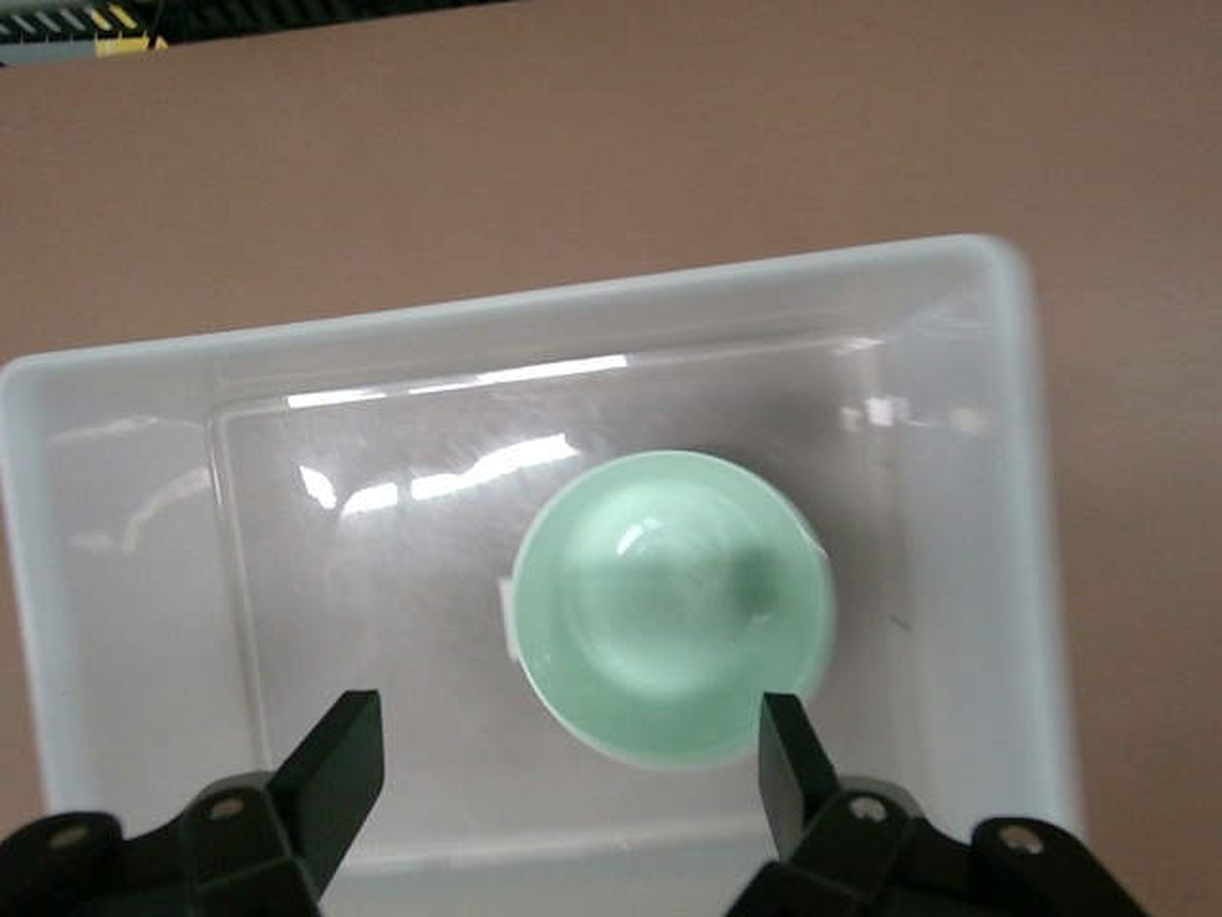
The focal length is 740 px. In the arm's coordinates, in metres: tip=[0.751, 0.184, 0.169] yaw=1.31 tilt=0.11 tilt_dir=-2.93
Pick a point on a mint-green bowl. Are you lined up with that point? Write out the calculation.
Mint-green bowl: at (673, 581)
Going straight down, the gripper lands at: (612, 609)
Error right in the picture ~ 0.027 m
Error up in the picture ~ 0.012 m
Picture right, in the arm's axes = (cos(yaw), sin(yaw)) = (cos(1.31), sin(1.31)) = (0.258, 0.966)
Picture up, in the arm's axes = (-sin(yaw), cos(yaw)) = (-0.966, 0.258)
Move = error right * picture right + error up * picture up = 0.027 * (0.258, 0.966) + 0.012 * (-0.966, 0.258) = (-0.005, 0.029) m
New position = tip + move = (0.751, 0.184) + (-0.005, 0.029) = (0.746, 0.213) m
Distance to move = sqrt((-0.005)**2 + 0.029**2) = 0.029 m
Lined up (within 0.02 m)? 0.029 >= 0.02, so no
